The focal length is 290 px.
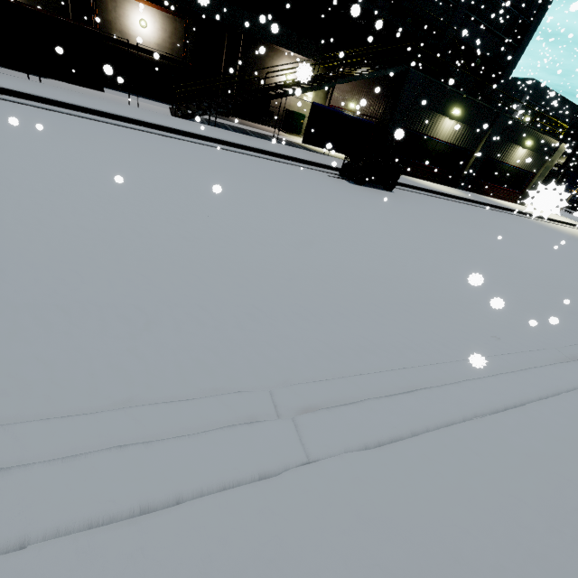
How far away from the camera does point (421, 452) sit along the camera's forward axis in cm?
221

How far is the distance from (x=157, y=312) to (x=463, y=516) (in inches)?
120

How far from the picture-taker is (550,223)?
2125 cm

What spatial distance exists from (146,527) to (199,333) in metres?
1.69

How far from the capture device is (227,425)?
2.15m

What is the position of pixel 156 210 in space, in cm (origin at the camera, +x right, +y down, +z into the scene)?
(-229, -135, 501)

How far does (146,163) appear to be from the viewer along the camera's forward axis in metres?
7.00

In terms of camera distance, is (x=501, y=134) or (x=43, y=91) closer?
(x=43, y=91)

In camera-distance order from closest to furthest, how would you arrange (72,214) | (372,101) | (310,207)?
(72,214) → (310,207) → (372,101)

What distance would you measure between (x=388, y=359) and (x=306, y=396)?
133cm

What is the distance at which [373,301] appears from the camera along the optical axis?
4469 mm

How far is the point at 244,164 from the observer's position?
9797 mm

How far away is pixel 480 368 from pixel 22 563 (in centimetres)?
428

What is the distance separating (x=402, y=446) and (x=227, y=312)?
7.08 ft

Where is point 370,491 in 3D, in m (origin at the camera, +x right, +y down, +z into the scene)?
(0.53, 1.31, 1.87)

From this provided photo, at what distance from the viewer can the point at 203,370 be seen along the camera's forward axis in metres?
2.59

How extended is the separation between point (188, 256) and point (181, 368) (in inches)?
77.0

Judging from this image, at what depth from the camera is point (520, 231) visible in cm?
1428

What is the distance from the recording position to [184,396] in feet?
7.68

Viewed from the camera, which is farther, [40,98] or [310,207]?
[40,98]

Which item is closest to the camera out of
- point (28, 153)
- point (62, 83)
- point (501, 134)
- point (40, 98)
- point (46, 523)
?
point (46, 523)

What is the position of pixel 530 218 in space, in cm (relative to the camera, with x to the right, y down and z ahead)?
(1688, -495, 2019)

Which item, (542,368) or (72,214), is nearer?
(542,368)
